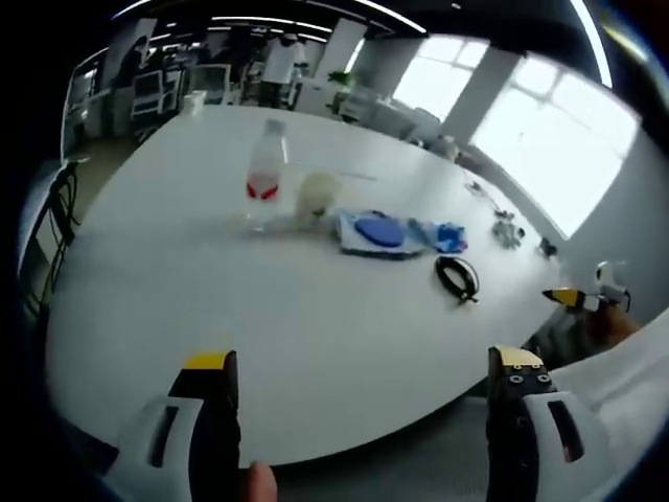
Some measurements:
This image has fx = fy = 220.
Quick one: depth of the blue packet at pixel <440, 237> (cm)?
It's 50.4 cm away.
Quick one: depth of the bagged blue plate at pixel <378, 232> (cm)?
It's 42.4 cm away.
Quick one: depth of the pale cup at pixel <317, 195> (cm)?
It's 31.3 cm away.
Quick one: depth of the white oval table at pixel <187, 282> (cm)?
It's 22.5 cm away.
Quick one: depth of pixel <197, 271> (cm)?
It's 24.2 cm away.
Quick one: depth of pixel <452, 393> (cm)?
It's 26.0 cm away.
